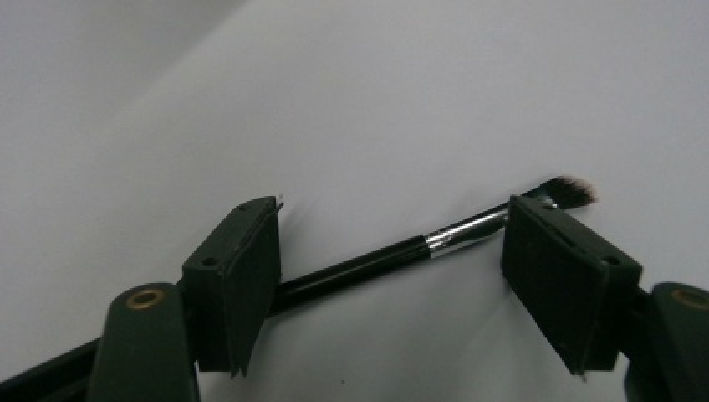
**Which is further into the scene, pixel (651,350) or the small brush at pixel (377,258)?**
the small brush at pixel (377,258)

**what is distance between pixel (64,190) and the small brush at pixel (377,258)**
about 101 mm

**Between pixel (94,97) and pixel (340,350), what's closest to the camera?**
pixel (340,350)

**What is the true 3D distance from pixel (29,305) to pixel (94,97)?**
about 71 mm

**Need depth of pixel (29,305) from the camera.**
about 102 mm

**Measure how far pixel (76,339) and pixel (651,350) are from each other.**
about 129 mm

